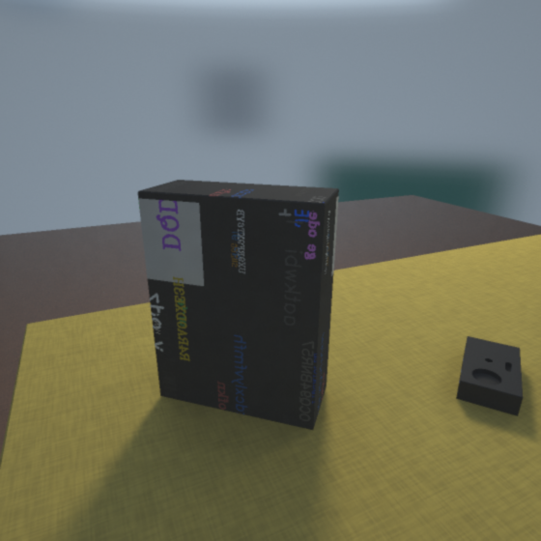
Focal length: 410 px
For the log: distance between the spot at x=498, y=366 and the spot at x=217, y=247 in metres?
0.260 m
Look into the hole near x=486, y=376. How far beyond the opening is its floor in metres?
0.004 m
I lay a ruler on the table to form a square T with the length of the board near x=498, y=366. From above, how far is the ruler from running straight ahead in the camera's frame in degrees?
62°
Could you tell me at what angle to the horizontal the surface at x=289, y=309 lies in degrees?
90°
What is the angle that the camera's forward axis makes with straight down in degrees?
69°
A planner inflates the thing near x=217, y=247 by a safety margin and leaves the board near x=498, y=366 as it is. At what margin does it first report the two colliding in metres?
0.105 m
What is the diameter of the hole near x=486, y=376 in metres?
0.022 m
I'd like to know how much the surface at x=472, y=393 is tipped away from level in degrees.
90°
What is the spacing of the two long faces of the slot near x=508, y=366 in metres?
0.005 m
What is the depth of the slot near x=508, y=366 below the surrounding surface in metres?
0.004 m
